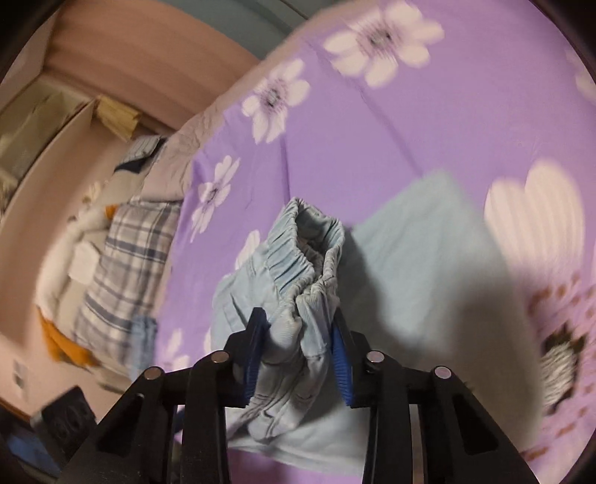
(1) What's the range from the camera to pixel x=381, y=194?
Solution: I'd estimate 18.3cm.
(2) What's the range from the camera to pixel x=285, y=440?
Solution: I'd estimate 13.0cm.
(3) What's the range from the camera to pixel x=396, y=194?
Solution: I'd estimate 17.0cm.
(4) What's the range from the camera to pixel x=447, y=305?
Solution: I'd estimate 11.3cm.
(5) What's the range from the camera to pixel x=287, y=363?
Solution: I'd estimate 10.6cm.
(6) What's the range from the camera to pixel x=284, y=282?
Solution: I'd estimate 13.0cm.
